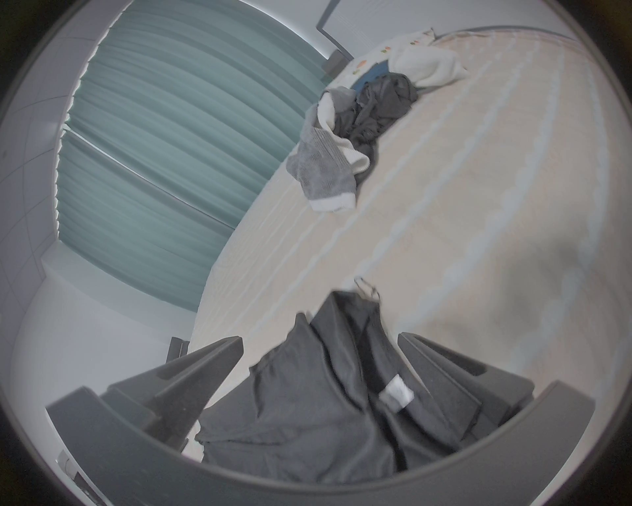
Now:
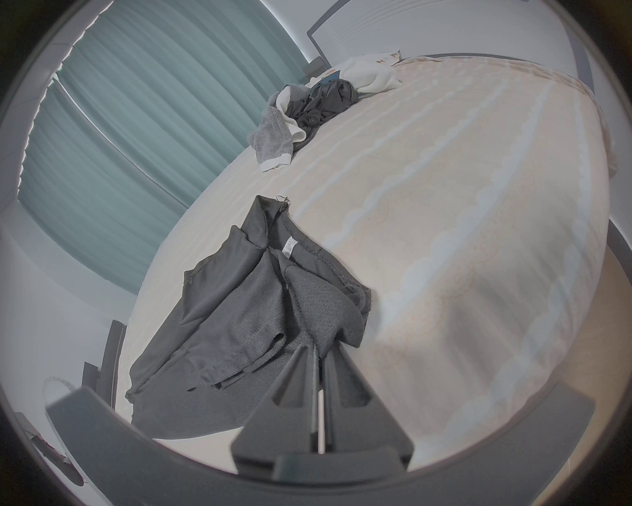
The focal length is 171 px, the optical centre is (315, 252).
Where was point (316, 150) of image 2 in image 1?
[395, 190]
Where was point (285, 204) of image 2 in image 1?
[375, 303]
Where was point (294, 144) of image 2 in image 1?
[356, 177]
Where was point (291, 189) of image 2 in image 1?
[375, 269]
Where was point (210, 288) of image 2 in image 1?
[286, 396]
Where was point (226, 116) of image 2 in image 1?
[253, 131]
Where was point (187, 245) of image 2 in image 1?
[239, 292]
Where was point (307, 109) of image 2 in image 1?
[360, 121]
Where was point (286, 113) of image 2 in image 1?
[335, 131]
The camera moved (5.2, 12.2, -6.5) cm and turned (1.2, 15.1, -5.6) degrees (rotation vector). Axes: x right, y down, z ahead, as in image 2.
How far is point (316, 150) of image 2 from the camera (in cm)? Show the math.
In image 1: (395, 190)
Lens distortion: too large to triangulate
Depth ≈ 28.9 cm
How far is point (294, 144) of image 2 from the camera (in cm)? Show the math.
In image 1: (356, 177)
Lens distortion: too large to triangulate
Depth ≈ 33.7 cm
